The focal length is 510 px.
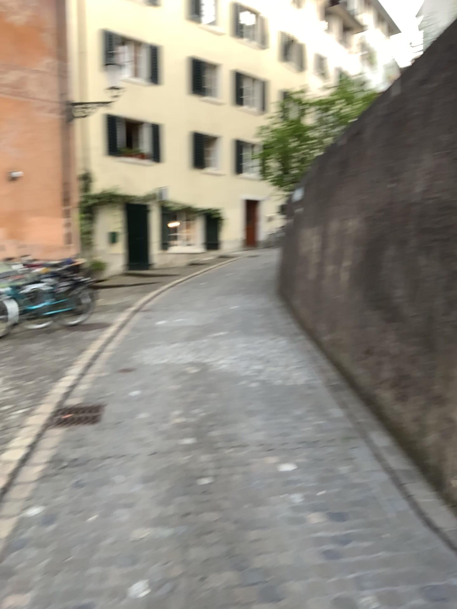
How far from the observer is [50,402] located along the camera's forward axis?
15.0ft

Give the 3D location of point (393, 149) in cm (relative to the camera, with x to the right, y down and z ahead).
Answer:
(124, -116, 390)

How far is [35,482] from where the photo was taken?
10.2 ft

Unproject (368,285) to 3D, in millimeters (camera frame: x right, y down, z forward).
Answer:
(1152, -142, 4230)

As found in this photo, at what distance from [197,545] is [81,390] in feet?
9.04

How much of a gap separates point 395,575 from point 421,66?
10.4 feet

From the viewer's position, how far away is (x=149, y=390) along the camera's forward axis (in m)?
4.83

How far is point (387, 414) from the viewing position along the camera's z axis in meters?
3.56

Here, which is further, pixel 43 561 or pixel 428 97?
pixel 428 97

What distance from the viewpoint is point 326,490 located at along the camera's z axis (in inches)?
116

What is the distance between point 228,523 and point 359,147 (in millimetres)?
3697

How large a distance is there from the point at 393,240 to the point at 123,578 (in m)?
2.78

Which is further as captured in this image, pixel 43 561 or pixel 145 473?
pixel 145 473

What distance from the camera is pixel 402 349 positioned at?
135 inches

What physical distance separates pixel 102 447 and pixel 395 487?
1.96m

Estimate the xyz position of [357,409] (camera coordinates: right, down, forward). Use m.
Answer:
(1.02, 0.86, 4.11)

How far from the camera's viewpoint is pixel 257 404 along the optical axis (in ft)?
14.4

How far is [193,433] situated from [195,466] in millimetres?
547

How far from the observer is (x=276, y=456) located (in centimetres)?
339

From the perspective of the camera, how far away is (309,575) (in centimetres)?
223
